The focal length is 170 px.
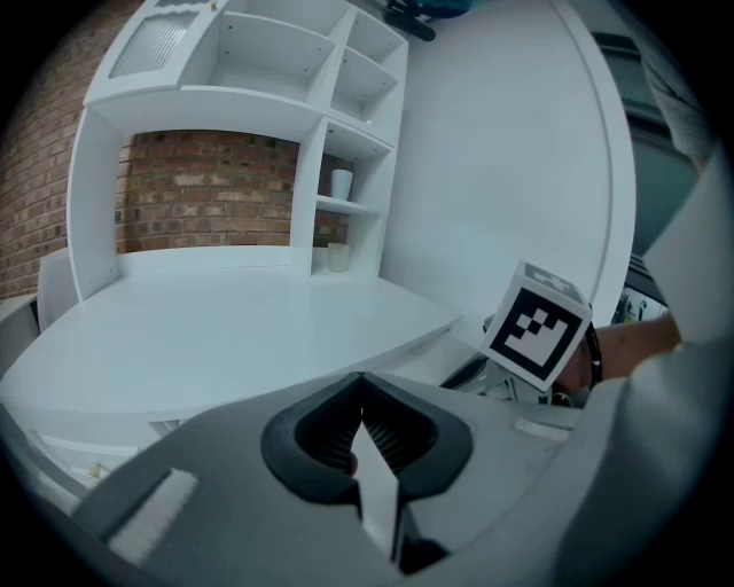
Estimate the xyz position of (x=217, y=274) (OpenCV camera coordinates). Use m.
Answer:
(-0.477, -0.051, 0.468)

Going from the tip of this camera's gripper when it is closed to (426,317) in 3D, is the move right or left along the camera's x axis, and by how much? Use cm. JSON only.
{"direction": "right", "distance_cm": 14.3}

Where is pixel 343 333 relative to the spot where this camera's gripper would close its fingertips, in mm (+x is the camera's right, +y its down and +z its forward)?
(-42, 20, 181)

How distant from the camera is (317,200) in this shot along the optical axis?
1.527 feet

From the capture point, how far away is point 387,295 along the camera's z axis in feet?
1.69

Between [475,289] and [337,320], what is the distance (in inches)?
25.34

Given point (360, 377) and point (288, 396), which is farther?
point (360, 377)

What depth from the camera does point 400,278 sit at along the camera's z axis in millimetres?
1019

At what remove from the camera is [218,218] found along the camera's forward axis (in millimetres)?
541

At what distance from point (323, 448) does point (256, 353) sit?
0.19m

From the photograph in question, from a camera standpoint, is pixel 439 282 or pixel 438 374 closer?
pixel 438 374

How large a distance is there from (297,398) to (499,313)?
0.14 meters

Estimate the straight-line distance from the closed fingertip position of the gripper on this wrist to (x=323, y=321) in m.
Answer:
0.22

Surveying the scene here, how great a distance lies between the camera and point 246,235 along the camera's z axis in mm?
631

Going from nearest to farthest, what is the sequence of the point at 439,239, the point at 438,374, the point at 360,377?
the point at 360,377 < the point at 438,374 < the point at 439,239

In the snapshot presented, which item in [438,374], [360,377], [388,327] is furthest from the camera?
[438,374]

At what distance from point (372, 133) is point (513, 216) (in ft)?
1.97

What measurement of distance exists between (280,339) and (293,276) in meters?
0.35

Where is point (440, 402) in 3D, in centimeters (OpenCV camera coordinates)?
(3.5, 5.1, 6.7)

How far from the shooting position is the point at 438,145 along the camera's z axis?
69.5 cm

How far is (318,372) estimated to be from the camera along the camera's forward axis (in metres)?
0.20

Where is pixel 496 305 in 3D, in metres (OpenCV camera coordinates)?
(0.545, 0.063, 0.613)

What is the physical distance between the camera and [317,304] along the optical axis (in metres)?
0.38

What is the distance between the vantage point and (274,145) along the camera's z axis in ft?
1.82

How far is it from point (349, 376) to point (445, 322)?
1.164 ft

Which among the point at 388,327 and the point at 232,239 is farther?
the point at 232,239

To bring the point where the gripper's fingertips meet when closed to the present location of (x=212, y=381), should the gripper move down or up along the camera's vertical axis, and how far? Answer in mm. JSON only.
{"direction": "down", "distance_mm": 50}
